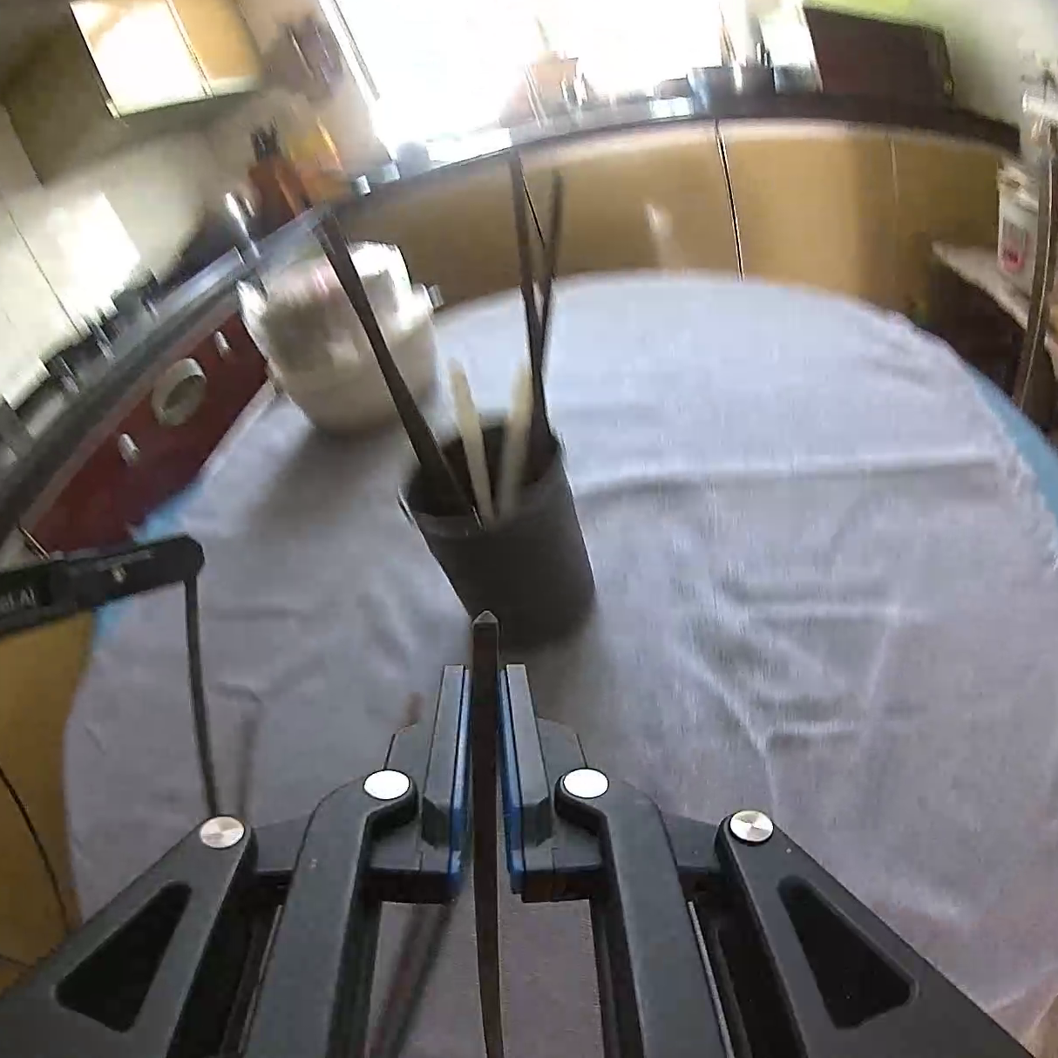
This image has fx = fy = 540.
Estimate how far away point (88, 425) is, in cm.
48.7
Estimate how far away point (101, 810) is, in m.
0.30
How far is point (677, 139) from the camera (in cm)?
78.9
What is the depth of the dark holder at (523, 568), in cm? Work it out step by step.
Physical span ≈ 7.0 cm
Edges: (440, 565), (580, 529)
Span in the image = √((580 - 440)² + (565 - 529)²) = 145 px
Distance from the camera = focal length · physical span / span in the image = 540 · 7.0 / 145 = 26.1 cm
